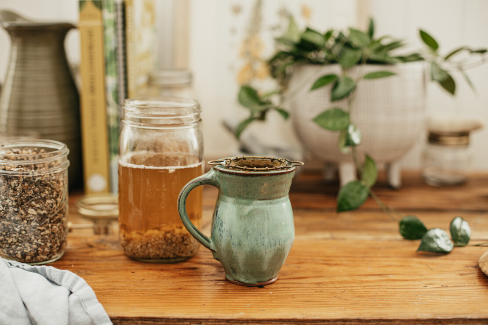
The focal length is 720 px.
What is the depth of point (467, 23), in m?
1.132
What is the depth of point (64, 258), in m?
0.765
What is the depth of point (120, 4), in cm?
93.5
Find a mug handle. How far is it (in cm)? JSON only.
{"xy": [182, 206], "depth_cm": 71.0}
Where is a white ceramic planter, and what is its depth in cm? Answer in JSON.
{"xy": [369, 113], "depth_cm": 94.1}
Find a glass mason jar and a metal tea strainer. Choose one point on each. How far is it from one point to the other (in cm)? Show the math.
Glass mason jar: at (158, 177), depth: about 74.6 cm
Metal tea strainer: at (256, 164), depth: about 73.2 cm
Offset in the image plane: about 10.1 cm
Depth offset = 74.6 - 73.2 = 1.4 cm
Total distance = sqrt(offset in the image plane^2 + depth offset^2) = sqrt(10.1^2 + 1.4^2) = 10.2 cm
